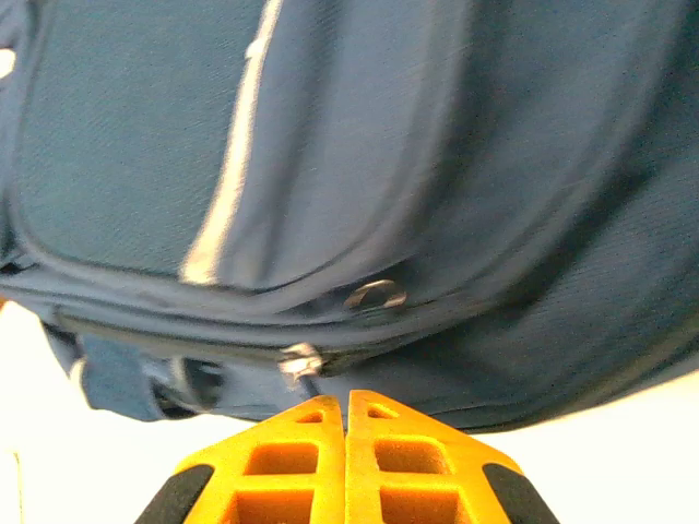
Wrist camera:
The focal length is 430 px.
<question>So how far is the spot at pixel [304, 427] from the spot at pixel [239, 146]? Give it in centimeters.</question>
<answer>roughly 6.6 centimeters</answer>
<question>Quick check: how far is the spot at pixel [252, 306] from the spot at pixel [351, 376]? Give it in centimeters.</question>
<answer>roughly 3.7 centimeters</answer>
<question>Estimate the camera's range to the spot at pixel [252, 306]. Give it in centimeters.</question>
<answer>roughly 10.7 centimeters</answer>
<question>distance camera the spot at pixel [239, 146]
Give it in centimeters.</question>
<answer>roughly 10.4 centimeters</answer>
